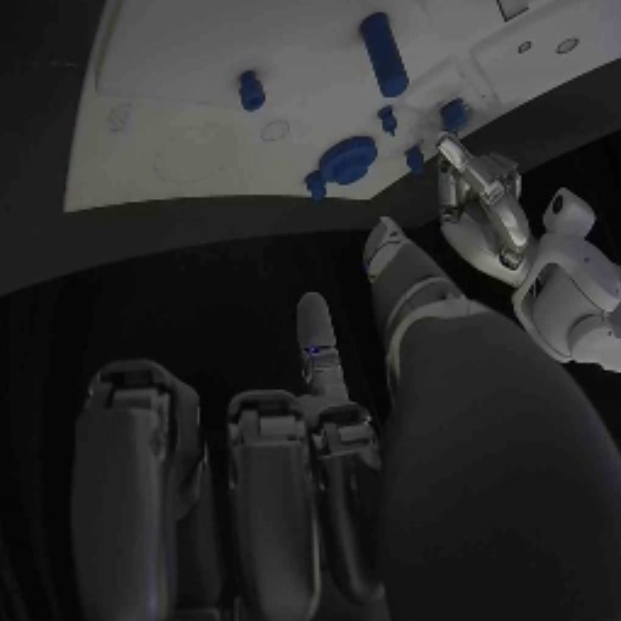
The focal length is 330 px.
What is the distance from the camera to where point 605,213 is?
2.797 feet

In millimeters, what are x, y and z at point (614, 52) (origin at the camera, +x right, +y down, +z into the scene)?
(299, -244, 209)

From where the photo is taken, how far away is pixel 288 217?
0.467 m

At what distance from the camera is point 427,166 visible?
1.509 ft

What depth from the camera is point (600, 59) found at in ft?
0.733

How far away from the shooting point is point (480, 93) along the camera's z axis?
0.903 feet

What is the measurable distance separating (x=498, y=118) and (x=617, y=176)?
3.482ft

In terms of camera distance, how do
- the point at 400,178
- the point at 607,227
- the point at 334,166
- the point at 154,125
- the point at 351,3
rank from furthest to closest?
the point at 607,227 > the point at 400,178 > the point at 334,166 > the point at 154,125 > the point at 351,3

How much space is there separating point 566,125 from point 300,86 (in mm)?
491

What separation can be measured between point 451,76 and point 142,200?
27.6 centimetres

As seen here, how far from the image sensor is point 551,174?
3.016 ft

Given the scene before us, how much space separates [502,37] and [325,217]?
1.151ft

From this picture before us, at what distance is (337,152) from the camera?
1.029 ft

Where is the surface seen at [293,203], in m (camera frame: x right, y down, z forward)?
(-0.024, -0.111, 0.423)

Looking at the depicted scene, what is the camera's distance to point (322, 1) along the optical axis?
0.141 metres

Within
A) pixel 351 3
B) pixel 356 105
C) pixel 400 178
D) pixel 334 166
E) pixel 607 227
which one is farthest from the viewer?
pixel 607 227

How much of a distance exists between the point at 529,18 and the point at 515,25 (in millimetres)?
13

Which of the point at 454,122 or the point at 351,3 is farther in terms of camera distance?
the point at 454,122

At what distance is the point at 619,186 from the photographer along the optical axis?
840 millimetres

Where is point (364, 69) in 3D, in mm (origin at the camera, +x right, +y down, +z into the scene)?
(28, -129, 197)

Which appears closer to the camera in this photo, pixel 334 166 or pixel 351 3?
pixel 351 3

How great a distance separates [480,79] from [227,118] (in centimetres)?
22.3
